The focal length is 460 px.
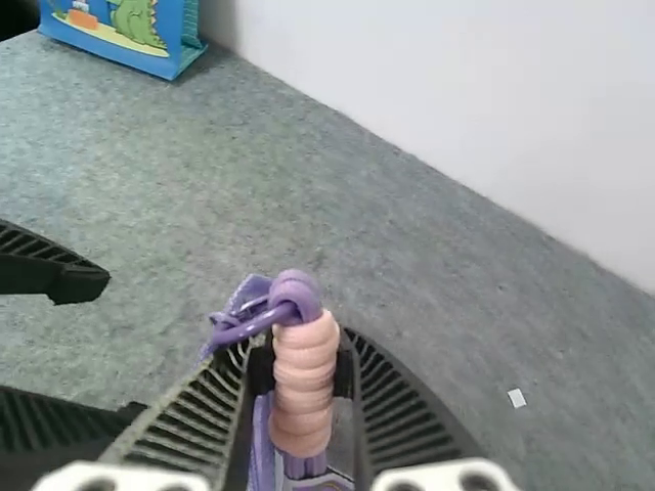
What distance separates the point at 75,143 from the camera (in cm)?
48.2

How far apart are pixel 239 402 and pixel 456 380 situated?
30.8cm

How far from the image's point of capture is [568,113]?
0.444 m

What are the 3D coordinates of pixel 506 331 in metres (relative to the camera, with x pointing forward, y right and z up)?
(0.397, 0.156, -0.078)

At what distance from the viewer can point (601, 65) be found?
401 mm

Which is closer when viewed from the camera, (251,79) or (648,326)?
(648,326)

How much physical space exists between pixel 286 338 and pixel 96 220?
374 millimetres

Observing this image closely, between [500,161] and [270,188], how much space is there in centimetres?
25.3

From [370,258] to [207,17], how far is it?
416 mm

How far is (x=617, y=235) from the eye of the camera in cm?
47.6

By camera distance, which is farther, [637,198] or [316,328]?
[637,198]

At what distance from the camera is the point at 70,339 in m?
0.364

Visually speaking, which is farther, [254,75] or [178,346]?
[254,75]

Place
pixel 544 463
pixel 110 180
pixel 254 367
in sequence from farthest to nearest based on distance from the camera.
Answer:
1. pixel 110 180
2. pixel 544 463
3. pixel 254 367

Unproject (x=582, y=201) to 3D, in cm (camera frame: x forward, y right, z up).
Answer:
(48.1, 26.8, 4.1)

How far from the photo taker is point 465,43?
46.2 centimetres

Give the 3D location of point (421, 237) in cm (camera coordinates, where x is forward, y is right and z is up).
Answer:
(44.9, 9.5, 0.3)

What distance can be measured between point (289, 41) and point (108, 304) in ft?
1.259

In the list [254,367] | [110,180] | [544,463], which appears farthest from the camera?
[110,180]

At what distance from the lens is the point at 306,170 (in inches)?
19.25

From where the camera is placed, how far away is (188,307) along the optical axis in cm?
38.8

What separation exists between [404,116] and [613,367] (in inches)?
13.03

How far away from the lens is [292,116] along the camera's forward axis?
0.538 meters
